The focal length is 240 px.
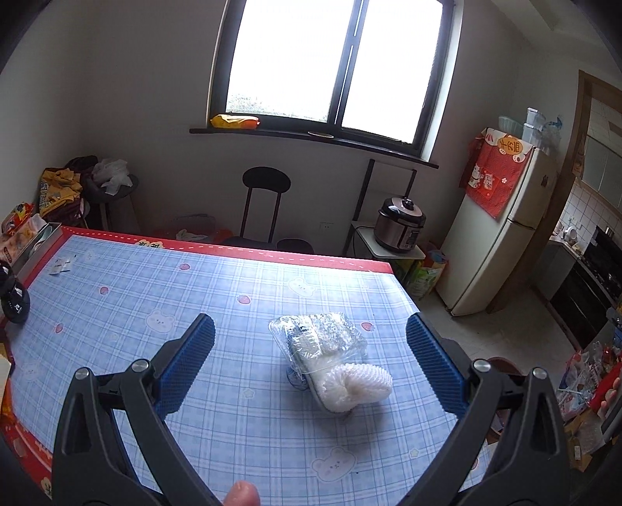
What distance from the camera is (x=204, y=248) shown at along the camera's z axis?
0.601 metres

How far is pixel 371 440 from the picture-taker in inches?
11.11

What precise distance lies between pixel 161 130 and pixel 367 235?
1.342 metres

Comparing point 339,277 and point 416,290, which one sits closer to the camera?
point 339,277

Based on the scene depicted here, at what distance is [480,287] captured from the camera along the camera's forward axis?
1.402 m

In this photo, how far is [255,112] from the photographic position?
1176 mm

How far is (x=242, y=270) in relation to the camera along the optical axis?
0.561m

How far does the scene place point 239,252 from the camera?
0.614 metres

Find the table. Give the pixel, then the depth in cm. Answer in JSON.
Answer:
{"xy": [156, 280], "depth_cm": 46.9}

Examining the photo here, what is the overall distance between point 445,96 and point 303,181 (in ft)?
3.789

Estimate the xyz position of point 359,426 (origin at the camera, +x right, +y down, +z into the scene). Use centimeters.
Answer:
(7.8, 28.3, 30.3)

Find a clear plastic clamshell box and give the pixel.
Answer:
[317, 339]

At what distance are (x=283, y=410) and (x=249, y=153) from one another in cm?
119.1

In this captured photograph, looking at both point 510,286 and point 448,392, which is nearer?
point 448,392

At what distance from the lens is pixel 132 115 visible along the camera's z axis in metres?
0.858

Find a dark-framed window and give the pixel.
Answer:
[334, 66]

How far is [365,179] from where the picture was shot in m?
1.422

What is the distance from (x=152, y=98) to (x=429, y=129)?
1751 mm

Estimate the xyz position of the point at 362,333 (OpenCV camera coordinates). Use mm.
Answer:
(107, 173, 470)

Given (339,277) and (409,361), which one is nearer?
(409,361)

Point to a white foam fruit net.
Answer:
(360, 383)
